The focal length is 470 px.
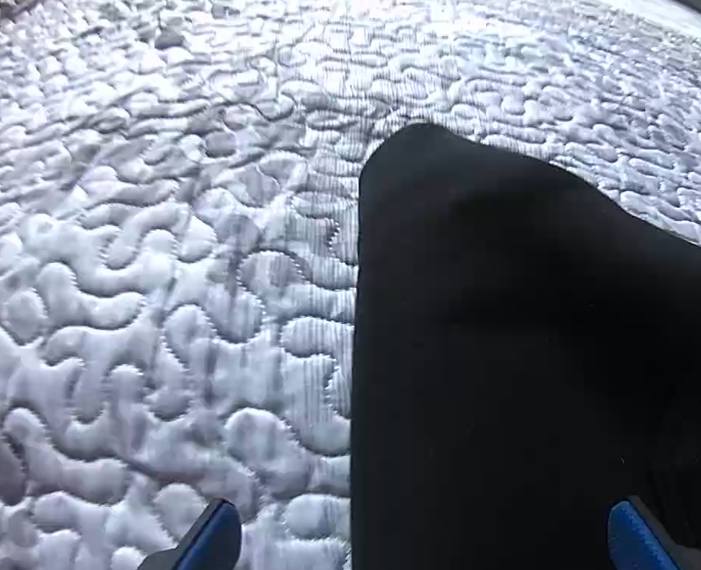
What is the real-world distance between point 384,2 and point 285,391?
0.36 meters

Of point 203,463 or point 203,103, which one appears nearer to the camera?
point 203,463

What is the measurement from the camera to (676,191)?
256 mm

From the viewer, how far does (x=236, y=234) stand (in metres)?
0.20

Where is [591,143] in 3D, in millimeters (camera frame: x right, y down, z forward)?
(153, -100, 270)

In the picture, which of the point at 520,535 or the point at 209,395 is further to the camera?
the point at 209,395

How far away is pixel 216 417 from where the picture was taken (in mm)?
159

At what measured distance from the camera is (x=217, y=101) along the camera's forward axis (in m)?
0.26

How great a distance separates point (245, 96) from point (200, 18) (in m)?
0.14

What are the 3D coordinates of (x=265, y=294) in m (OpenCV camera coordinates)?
(-0.034, 0.003, 0.186)

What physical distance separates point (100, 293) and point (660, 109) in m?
0.41

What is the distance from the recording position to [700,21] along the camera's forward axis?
0.55 metres

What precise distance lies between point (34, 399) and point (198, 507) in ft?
0.28

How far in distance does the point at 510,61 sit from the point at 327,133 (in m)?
0.18

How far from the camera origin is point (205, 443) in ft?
0.51

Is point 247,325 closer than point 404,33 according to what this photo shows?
Yes

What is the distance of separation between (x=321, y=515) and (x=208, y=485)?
4.2 centimetres

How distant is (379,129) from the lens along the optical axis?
9.97 inches

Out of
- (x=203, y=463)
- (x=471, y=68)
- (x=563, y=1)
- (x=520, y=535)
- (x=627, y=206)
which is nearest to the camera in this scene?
(x=520, y=535)

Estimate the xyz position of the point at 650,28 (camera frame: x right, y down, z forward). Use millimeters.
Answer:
(364, -360, 455)

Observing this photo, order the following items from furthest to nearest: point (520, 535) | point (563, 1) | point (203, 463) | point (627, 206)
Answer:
point (563, 1), point (627, 206), point (203, 463), point (520, 535)

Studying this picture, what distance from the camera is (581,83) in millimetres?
315

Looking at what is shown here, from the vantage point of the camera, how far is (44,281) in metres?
0.18
